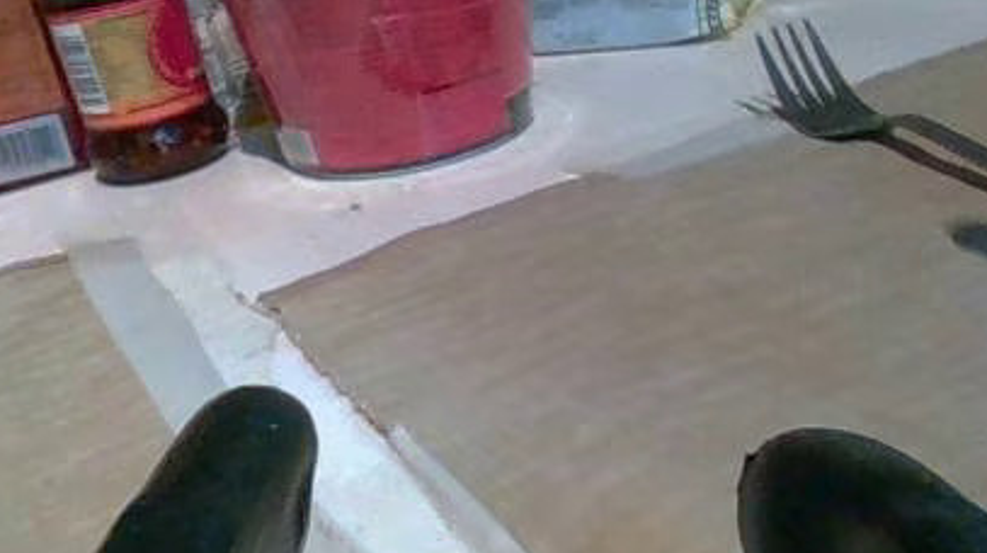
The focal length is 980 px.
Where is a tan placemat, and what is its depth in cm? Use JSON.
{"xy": [750, 314], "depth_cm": 22.5}
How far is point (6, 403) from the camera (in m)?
0.25
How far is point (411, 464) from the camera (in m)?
0.20
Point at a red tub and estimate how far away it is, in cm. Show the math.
Location: (377, 25)
Opposite edges: (253, 71), (531, 3)
Apparent span = √((531 − 253)² + (71 − 3)²) = 286 px
Actual span ≈ 10.6 cm
Depth = focal length × actual span ÷ apparent span = 980 × 10.6 ÷ 286 = 36.3 cm
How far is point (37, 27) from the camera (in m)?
0.41
